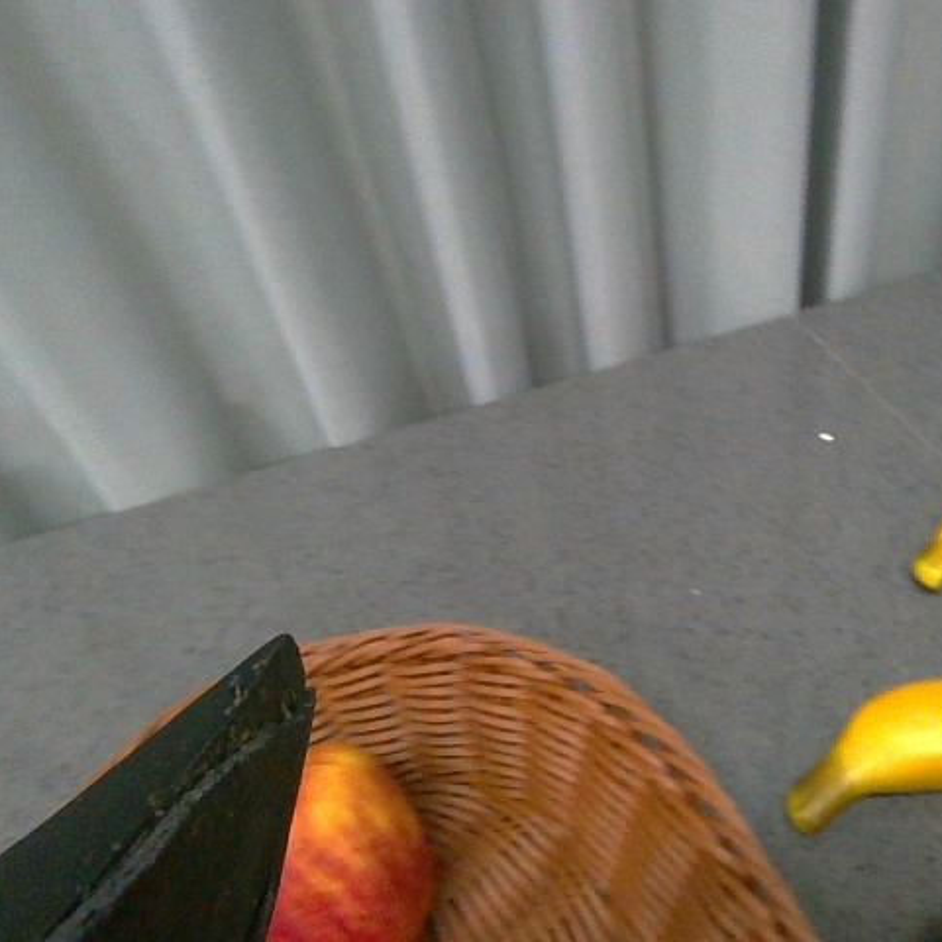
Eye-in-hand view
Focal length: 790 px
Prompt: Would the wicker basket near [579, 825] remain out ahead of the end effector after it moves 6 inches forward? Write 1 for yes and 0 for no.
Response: 0

